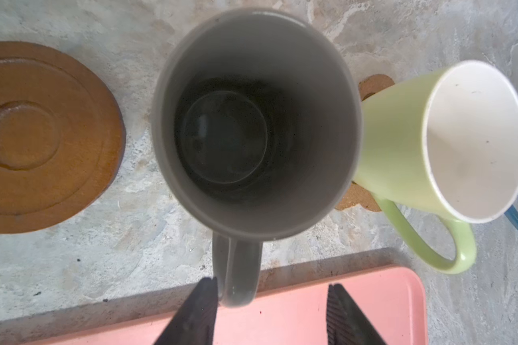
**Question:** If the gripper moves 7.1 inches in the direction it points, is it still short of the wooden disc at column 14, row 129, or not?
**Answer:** no

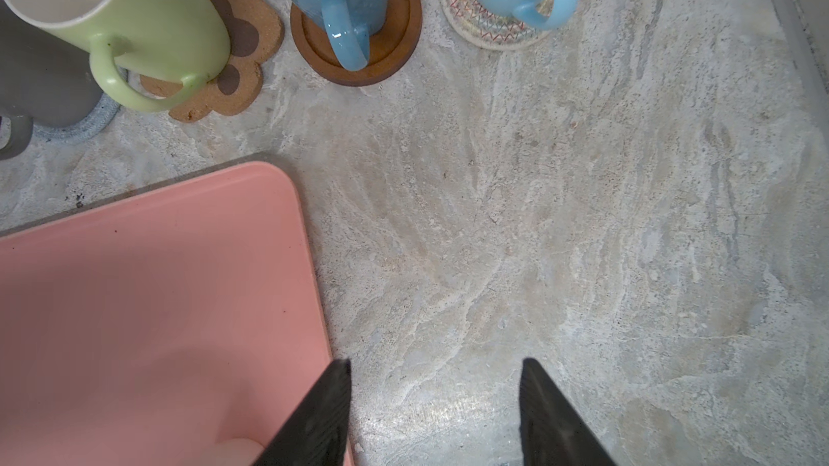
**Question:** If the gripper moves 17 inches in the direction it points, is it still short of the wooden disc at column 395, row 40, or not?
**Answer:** no

